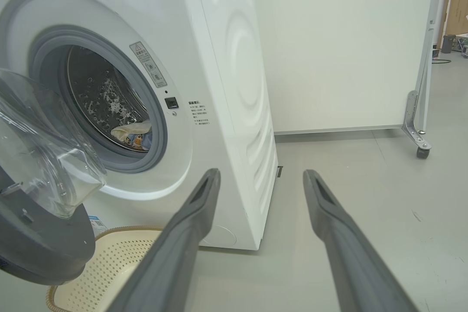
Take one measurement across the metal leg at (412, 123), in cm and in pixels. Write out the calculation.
Actual span ≈ 24.0 cm
Edges: (407, 99), (421, 157)
Apparent span = √((421 - 407)² + (157 - 99)²) = 60 px
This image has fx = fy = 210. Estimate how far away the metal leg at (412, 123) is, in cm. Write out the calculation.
Distance from the camera = focal length × actual span / apparent span = 210 × 24.0 / 60 = 84.0 cm
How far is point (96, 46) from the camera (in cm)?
34.7
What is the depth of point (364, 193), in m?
0.711
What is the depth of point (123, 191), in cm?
55.2
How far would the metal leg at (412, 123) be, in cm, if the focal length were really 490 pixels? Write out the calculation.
Distance from the camera = focal length × actual span / apparent span = 490 × 24.0 / 60 = 196.0 cm
